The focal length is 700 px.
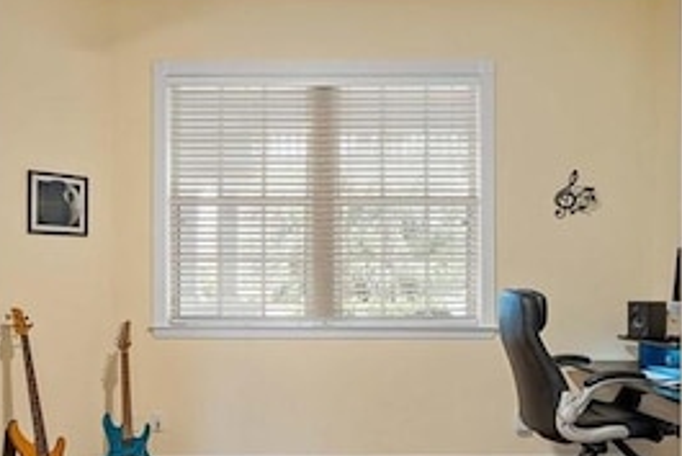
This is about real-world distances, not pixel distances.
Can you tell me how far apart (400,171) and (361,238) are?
1.46 feet

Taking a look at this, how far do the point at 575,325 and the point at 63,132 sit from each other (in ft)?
9.96

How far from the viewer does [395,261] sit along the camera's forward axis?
4074 mm

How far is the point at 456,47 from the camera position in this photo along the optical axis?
4.15 m

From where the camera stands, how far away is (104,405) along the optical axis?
12.6 ft

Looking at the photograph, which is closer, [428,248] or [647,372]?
[647,372]

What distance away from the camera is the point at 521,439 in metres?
3.97

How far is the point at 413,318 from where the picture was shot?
4033 mm

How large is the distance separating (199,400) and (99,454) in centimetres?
63

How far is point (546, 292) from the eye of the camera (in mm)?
4043

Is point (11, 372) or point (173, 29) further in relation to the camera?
point (173, 29)

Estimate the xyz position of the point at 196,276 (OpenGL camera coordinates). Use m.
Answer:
(-0.85, -0.30, -4.05)

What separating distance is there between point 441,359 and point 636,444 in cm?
116

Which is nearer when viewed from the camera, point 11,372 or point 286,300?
point 11,372

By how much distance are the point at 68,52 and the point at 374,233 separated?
6.41ft

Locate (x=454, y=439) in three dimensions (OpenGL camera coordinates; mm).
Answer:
(642, -1222, -3959)

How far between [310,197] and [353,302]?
66 centimetres

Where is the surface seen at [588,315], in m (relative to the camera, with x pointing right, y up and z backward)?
(1.40, -0.52, -4.04)

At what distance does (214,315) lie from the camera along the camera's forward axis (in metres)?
4.02

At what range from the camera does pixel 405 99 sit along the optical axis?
4.15 m

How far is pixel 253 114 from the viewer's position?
4.10 meters
